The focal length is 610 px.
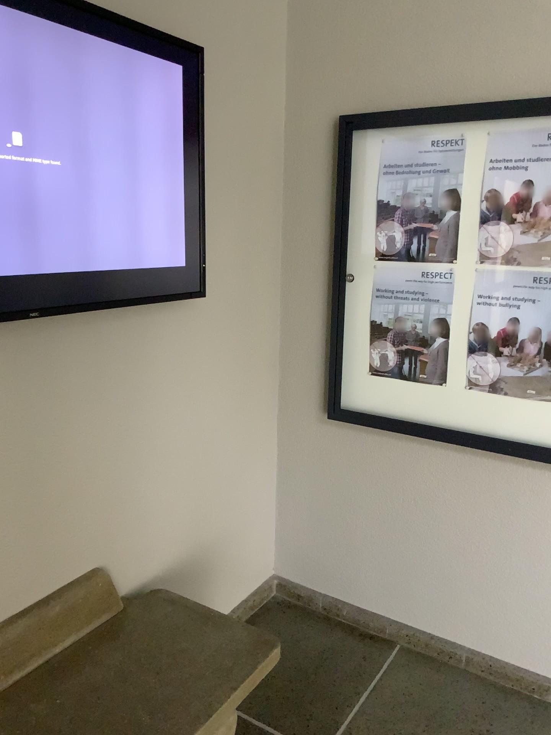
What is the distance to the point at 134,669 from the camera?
160cm

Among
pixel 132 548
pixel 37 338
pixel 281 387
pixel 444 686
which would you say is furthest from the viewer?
pixel 281 387

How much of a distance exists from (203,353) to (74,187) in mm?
806

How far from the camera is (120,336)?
1.80 meters

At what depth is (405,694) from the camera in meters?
2.14

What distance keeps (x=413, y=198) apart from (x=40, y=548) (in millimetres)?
1620

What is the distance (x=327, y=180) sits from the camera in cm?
229

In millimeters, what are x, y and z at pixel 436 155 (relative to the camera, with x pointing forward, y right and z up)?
(2053, 545, 687)

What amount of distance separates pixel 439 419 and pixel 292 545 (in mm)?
918

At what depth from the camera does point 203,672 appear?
1596 mm

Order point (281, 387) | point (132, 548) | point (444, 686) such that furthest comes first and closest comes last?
1. point (281, 387)
2. point (444, 686)
3. point (132, 548)

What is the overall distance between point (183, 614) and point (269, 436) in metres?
0.92

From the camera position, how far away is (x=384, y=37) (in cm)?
209

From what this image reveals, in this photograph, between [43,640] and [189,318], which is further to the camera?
[189,318]

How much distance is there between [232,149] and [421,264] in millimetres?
773

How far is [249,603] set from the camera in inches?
104

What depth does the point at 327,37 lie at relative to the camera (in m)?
2.20

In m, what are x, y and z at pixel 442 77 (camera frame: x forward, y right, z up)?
(2.00, 0.55, 0.92)

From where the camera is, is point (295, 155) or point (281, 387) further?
point (281, 387)

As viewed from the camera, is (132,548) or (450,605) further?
(450,605)

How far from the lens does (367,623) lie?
2.47 metres

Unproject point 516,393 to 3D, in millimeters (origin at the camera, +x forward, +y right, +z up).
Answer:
(2027, 805, -113)

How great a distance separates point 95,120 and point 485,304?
1.34m
